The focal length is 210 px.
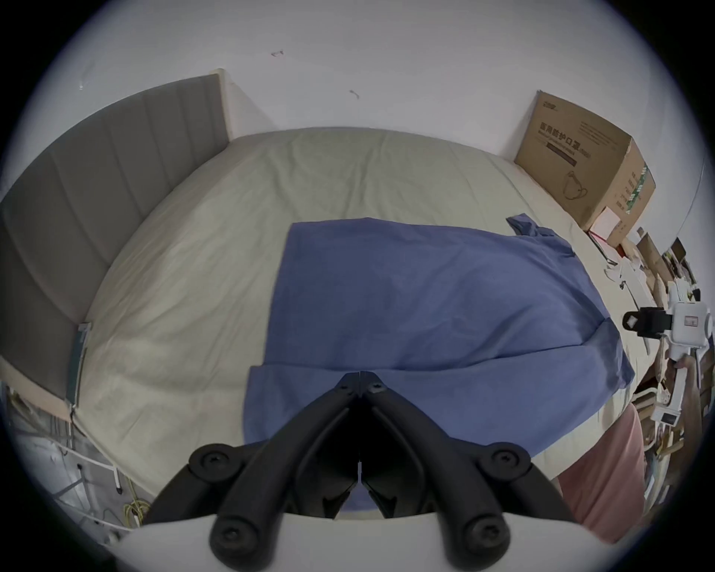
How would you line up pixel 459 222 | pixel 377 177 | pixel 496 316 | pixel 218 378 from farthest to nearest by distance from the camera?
1. pixel 377 177
2. pixel 459 222
3. pixel 496 316
4. pixel 218 378

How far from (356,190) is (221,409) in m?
0.410

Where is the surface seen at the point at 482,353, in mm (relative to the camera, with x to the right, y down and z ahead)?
(139, 75, 203)

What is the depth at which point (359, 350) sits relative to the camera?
20.8cm

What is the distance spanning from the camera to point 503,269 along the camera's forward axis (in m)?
0.288

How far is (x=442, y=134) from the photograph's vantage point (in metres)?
0.784

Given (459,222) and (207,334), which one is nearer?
(207,334)

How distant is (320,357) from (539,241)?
19.47 inches

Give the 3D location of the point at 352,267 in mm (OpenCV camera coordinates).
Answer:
(-7, -25, 271)

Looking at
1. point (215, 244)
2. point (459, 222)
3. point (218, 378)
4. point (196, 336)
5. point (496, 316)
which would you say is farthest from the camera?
point (459, 222)

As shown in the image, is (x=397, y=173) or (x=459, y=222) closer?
(x=459, y=222)

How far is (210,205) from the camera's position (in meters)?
0.355

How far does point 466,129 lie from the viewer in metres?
0.749

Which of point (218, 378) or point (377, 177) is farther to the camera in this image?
point (377, 177)

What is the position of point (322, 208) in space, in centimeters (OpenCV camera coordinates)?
(-6.1, -13.5, 34.6)

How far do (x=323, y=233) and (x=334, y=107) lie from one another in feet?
2.617

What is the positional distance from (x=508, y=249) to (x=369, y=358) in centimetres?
32.5

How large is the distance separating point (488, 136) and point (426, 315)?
3.657 ft

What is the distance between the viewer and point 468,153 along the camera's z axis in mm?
695

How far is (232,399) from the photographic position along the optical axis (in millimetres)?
165

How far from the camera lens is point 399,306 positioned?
241 mm

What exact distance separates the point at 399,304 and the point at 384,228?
127mm

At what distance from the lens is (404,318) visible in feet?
0.763
